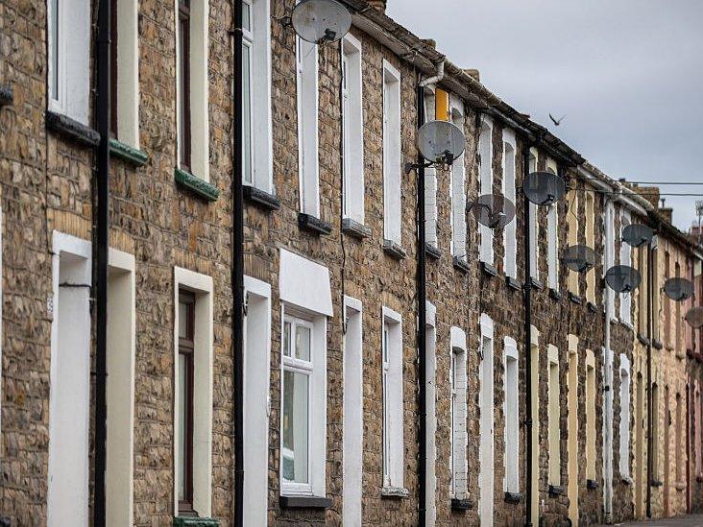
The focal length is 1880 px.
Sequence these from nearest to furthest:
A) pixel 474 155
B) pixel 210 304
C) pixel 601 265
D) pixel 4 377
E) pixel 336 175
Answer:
pixel 4 377
pixel 210 304
pixel 336 175
pixel 474 155
pixel 601 265

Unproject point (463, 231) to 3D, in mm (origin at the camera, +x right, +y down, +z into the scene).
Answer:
(1682, -476, 28209)

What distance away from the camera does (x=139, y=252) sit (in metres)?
16.2

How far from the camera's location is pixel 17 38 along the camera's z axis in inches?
547

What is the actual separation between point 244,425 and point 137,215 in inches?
149

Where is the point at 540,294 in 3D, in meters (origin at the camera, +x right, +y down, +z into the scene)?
(3.36, 0.55, 33.39)

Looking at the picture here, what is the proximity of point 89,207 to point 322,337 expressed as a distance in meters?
6.85

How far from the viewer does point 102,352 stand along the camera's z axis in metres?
15.1

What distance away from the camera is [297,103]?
2109 cm

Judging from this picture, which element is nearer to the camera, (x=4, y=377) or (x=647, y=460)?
(x=4, y=377)

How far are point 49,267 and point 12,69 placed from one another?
1557 mm

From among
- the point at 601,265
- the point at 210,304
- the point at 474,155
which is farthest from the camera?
the point at 601,265

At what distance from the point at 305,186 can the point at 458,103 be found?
24.1 ft

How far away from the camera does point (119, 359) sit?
52.2ft

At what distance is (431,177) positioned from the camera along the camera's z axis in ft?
87.0

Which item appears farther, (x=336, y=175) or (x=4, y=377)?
(x=336, y=175)

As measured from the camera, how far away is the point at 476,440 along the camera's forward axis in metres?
28.8

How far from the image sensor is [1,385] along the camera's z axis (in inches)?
526

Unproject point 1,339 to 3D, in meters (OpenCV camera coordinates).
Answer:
(-2.50, 0.54, 13.38)

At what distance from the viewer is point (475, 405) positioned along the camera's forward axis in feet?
94.4

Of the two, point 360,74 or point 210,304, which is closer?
point 210,304

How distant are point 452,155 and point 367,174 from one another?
49.6 inches

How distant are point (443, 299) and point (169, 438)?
34.9 feet
